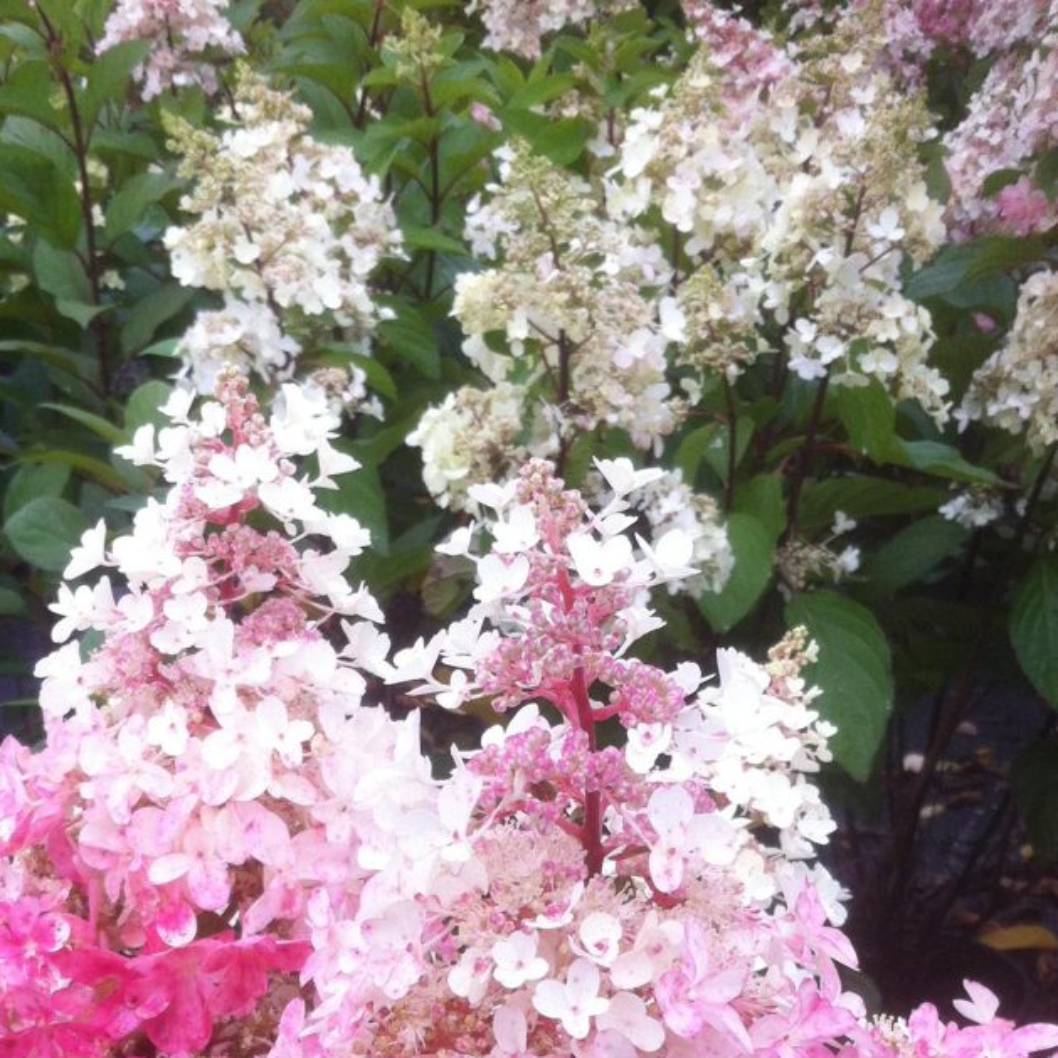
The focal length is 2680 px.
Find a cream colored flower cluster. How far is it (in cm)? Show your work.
Location: (550, 328)
Opposite edges: (456, 500), (584, 180)
Size in the image = √((584 − 456)² + (500 − 180)²) = 345 px
True size ≈ 16.0 cm
Depth = focal length × true size ÷ size in the image = 2680 × 16.0 ÷ 345 = 124.3 cm
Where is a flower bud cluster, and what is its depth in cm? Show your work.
Location: (276, 244)
Opposite edges: (244, 69), (303, 382)
Size in the image = √((303 − 244)² + (382 − 69)²) = 319 px
True size ≈ 16.2 cm
Depth = focal length × true size ÷ size in the image = 2680 × 16.2 ÷ 319 = 136.1 cm
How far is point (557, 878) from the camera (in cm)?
75.4
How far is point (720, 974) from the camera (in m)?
0.738
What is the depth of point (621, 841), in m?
0.766
